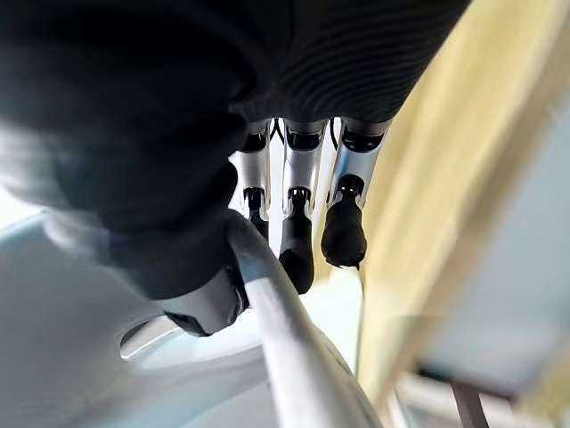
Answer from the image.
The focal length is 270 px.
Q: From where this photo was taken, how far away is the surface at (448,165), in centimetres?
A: 13.3 cm.
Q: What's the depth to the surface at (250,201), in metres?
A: It's 0.136 m away.
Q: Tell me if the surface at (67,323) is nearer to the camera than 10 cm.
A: No
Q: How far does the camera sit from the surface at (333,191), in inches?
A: Somewhere near 5.2 in.
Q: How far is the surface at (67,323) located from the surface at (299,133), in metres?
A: ~0.149 m
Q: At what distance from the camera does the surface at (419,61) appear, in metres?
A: 0.061 m.
